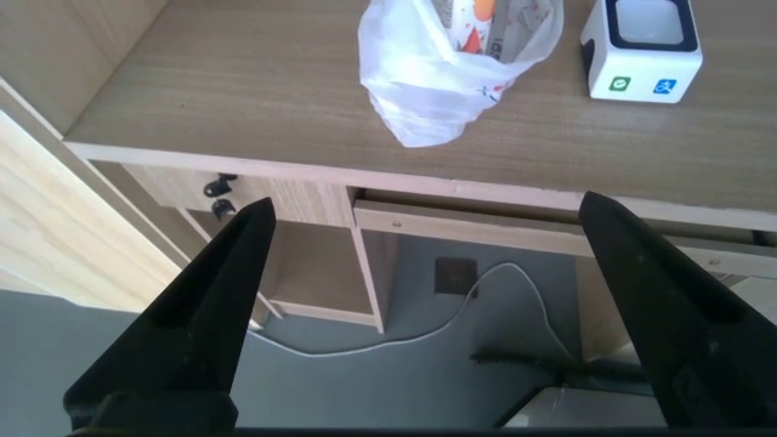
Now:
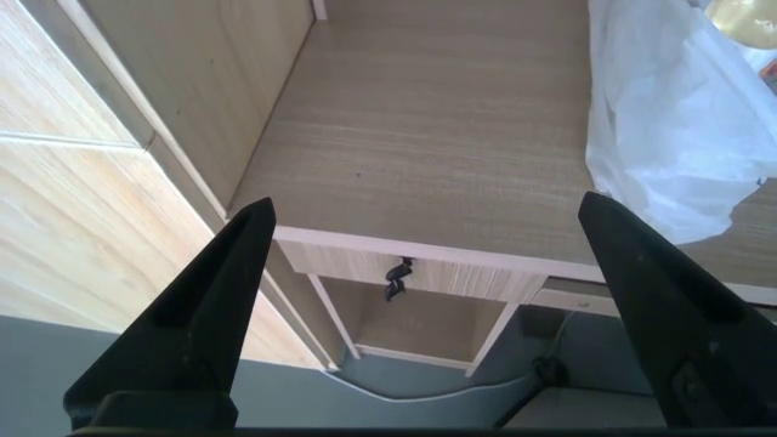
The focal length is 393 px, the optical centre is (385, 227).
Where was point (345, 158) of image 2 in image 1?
[175, 93]
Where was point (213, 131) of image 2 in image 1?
[37, 61]
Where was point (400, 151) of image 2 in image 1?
[223, 87]
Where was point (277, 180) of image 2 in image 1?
[115, 111]
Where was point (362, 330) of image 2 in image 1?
[278, 288]
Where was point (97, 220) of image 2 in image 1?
out of view
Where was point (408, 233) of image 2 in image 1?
[209, 148]
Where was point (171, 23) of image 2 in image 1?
out of view
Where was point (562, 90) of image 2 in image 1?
hidden
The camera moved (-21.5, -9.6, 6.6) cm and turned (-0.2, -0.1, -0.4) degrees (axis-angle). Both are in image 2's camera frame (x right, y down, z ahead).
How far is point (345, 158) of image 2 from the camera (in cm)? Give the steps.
In image 1: (175, 93)
Lens distortion: small
Without the rotation = (175, 93) rotated by (0.2, 0.1, 0.4) degrees = (177, 90)
Disparity in x = 177 - 345 = -168 px
Pixels from centre = 177 - 385 = -208 px
Depth = (focal length × move right - pixels from centre × move ahead) / disparity = (393 × (-21.5) - (-208) × 6.6) / (-168) = (-8449.5 - (-1372.8)) / (-168) = -7076.7 / (-168) = 42.1 cm
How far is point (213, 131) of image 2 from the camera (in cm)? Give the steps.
In image 1: (37, 61)
Lens distortion: small
Without the rotation = (37, 61) rotated by (0.2, 0.1, 0.4) degrees = (39, 57)
Disparity in x = 39 - 213 = -174 px
Pixels from centre = 39 - 385 = -346 px
Depth = (focal length × move right - pixels from centre × move ahead) / disparity = (393 × (-21.5) - (-346) × 6.6) / (-174) = (-8449.5 - (-2283.6)) / (-174) = -6165.9 / (-174) = 35.4 cm
